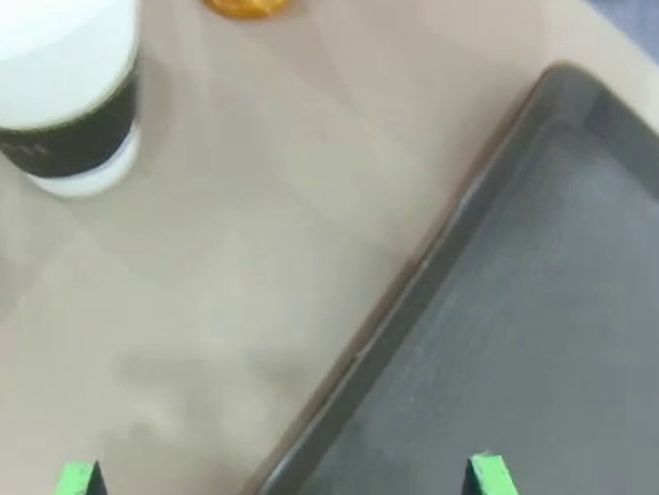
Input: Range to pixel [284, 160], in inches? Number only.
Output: 12.0
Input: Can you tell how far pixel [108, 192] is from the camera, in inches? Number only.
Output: 11.1
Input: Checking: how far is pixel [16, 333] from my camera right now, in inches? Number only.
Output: 10.2
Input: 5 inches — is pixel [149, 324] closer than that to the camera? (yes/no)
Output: no
